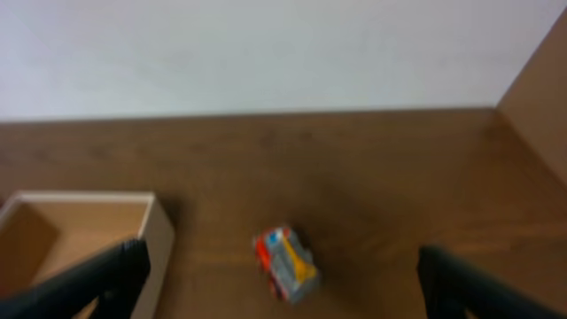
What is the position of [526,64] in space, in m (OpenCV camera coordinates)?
(0.517, -0.198, 0.599)

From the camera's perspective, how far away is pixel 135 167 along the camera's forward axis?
55.2 cm

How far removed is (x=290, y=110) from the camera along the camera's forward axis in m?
0.659

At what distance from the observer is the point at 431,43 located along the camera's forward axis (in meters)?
0.564

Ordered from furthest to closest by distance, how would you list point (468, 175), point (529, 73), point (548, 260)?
point (529, 73)
point (468, 175)
point (548, 260)

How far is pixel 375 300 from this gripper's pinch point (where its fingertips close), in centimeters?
34.9

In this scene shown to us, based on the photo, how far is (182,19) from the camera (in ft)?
1.645

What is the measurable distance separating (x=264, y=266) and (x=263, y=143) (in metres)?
0.269

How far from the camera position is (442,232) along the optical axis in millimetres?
450

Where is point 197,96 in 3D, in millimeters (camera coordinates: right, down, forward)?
(-179, -133, 614)

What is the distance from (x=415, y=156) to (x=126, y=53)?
59.1 centimetres

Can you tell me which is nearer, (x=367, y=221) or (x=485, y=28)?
(x=367, y=221)

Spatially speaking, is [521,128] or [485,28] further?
[521,128]

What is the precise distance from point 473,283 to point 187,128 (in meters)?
0.623

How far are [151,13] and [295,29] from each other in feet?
0.830

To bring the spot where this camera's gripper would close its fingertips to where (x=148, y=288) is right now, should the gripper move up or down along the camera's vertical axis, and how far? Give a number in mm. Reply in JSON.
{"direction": "down", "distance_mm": 126}

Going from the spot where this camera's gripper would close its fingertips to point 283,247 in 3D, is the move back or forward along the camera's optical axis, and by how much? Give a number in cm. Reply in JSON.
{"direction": "forward", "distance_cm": 26.4}

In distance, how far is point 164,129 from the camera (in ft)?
2.063

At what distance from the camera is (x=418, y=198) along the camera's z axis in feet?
1.633

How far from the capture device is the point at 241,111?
65.2 cm

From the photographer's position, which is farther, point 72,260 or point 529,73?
point 529,73

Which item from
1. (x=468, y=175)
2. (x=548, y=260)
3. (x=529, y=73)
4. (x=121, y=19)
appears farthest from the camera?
(x=529, y=73)

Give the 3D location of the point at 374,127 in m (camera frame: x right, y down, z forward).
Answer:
(0.205, -0.069, 0.632)

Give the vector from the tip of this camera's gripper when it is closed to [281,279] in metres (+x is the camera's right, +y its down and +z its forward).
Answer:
(0.001, 0.114, 0.258)

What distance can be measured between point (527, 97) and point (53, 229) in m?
0.901

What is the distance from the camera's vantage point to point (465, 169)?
1.776ft

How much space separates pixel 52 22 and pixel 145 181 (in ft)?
1.024
